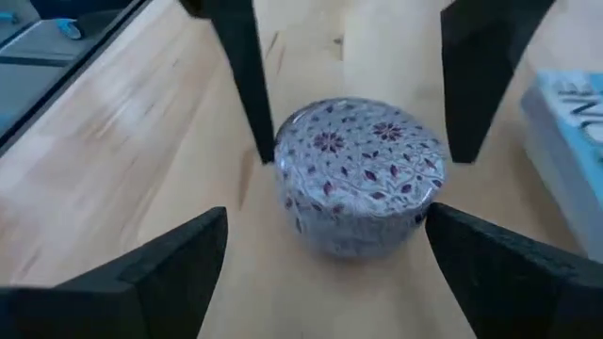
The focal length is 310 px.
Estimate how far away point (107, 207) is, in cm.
14.1
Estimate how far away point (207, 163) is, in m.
0.16
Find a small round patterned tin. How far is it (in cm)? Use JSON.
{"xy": [359, 169], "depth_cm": 9.9}
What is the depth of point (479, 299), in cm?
7.9
